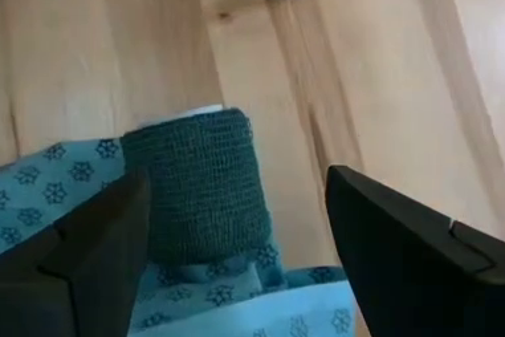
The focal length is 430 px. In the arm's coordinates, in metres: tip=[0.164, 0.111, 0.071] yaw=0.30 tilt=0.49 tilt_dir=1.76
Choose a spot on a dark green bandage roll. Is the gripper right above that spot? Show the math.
Dark green bandage roll: at (199, 186)
Where the gripper would land: (225, 188)
Gap right in the image ≈ -0.009 m
Gap up in the image ≈ 0.001 m
Image right, in the arm's axes = (cos(yaw), sin(yaw)) = (cos(0.30), sin(0.30)) = (0.955, 0.296)
Image up, in the arm's axes = (-sin(yaw), cos(yaw)) = (-0.296, 0.955)
Move = gap right · image right + gap up · image up = -0.009 · (0.955, 0.296) + 0.001 · (-0.296, 0.955) = (-0.009, -0.002) m
New position = tip + move = (0.164, 0.111) + (-0.009, -0.002) = (0.155, 0.109) m
Length of the move = √((-0.009)² + (-0.002)²) = 0.009 m
Lined up (within 0.02 m)? 0.009 < 0.02, so yes
